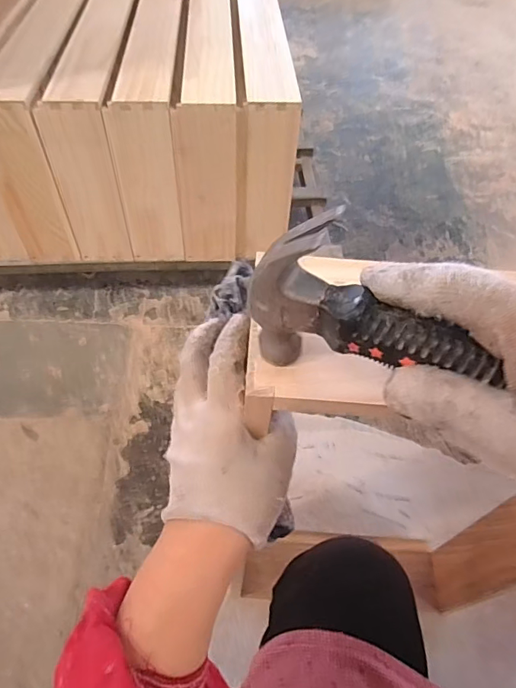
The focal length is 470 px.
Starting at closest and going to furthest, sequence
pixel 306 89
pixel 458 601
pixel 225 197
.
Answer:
pixel 458 601 < pixel 225 197 < pixel 306 89

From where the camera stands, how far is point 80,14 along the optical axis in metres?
1.073

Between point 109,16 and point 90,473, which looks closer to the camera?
point 90,473

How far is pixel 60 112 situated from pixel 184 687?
88.1 centimetres

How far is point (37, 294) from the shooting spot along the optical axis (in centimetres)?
122.9

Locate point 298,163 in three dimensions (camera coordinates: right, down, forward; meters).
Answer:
(0.130, -0.584, 1.506)

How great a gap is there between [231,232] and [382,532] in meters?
0.706

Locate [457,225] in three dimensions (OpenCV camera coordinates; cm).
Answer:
(66.3, -39.6, 156.1)

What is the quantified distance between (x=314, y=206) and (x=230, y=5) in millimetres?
543

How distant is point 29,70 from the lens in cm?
89.1

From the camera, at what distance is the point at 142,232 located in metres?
1.046

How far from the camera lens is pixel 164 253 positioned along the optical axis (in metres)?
1.100

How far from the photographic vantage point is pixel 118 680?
22.9cm

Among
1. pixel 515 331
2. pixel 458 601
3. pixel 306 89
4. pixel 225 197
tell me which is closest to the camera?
pixel 515 331

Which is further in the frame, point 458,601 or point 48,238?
point 48,238

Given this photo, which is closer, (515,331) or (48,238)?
(515,331)

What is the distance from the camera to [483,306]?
168mm

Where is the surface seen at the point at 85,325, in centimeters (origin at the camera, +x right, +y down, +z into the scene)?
(-43.0, -4.5, 116.6)

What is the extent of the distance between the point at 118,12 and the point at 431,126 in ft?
4.754

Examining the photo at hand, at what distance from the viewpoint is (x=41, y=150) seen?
880 mm

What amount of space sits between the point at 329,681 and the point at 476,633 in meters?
0.581

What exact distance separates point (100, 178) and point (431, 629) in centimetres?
102.0

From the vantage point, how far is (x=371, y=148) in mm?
1848
